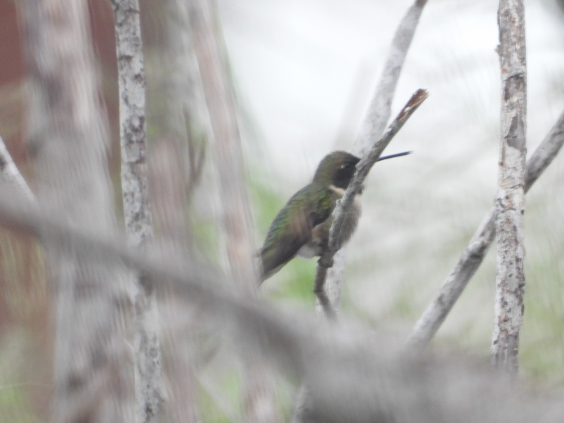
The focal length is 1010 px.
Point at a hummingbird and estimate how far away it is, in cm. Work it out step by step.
Pixel: (312, 214)
Endpoints: (260, 282), (408, 151)
Apparent span = sqrt((408 - 260)^2 + (282 - 151)^2) = 198 px
Actual span: about 7.6 cm
Distance = focal length * actual span / apparent span = 1010 * 7.6 / 198 = 38.8 cm
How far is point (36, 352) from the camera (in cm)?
28.3
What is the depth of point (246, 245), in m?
0.28
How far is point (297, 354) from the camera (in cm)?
16.7
